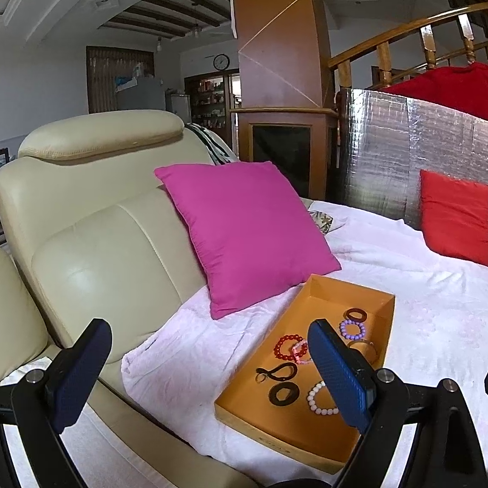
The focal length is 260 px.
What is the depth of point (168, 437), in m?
0.329
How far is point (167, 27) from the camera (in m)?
3.199
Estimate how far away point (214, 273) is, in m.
0.542
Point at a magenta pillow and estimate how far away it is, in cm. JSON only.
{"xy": [256, 240], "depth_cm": 55.0}
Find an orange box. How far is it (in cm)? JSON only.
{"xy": [322, 442], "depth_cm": 26.1}
